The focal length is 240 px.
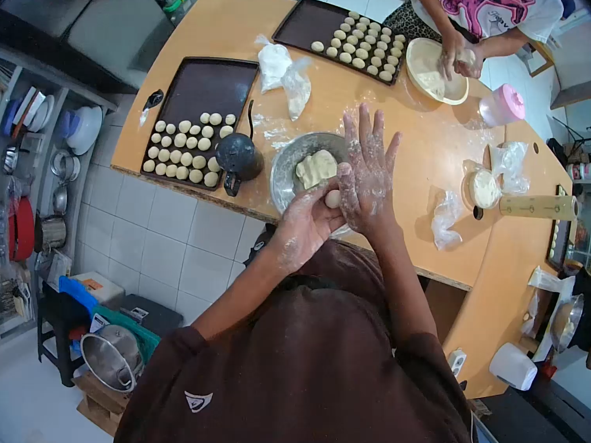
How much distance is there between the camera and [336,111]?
1.898 ft

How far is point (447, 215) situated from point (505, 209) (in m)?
0.296

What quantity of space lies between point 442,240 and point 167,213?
4.531ft

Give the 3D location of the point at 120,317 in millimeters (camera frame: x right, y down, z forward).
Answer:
(-901, 484, 922)

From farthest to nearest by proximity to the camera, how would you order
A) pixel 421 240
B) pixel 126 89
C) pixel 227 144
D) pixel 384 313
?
pixel 126 89 → pixel 421 240 → pixel 227 144 → pixel 384 313

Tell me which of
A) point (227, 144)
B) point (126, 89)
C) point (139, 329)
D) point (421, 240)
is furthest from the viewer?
point (126, 89)

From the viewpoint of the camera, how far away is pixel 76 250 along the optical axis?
1.192 meters

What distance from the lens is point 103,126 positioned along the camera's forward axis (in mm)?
1174

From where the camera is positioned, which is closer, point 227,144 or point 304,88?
point 227,144

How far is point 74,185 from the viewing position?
3.591 ft

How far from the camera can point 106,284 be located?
1171 millimetres

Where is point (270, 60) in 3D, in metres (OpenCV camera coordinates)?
(-0.062, -0.423, 0.528)

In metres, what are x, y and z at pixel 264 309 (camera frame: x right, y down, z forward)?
(-0.042, 0.121, 0.313)

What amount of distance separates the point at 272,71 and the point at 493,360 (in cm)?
131.4

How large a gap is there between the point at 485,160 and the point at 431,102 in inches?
10.22

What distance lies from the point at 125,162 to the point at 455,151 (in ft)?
3.155

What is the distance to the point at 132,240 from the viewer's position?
130.3 cm

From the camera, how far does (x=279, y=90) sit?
0.582 metres

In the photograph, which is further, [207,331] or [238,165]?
[238,165]

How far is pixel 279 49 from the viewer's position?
51.9 cm

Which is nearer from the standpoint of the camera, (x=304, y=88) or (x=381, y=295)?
(x=381, y=295)

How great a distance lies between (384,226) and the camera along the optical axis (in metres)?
0.320

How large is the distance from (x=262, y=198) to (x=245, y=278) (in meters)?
0.292
